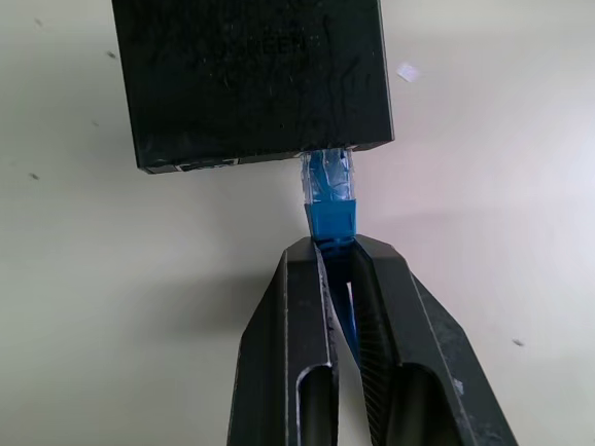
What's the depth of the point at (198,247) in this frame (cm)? 10.3 cm.
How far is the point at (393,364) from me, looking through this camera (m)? 0.061 m.
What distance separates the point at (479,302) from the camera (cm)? 11.3 cm.
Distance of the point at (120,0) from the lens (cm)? 7.3 cm.
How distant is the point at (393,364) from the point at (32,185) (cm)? 9.2 cm.
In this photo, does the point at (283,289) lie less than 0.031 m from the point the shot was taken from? No.
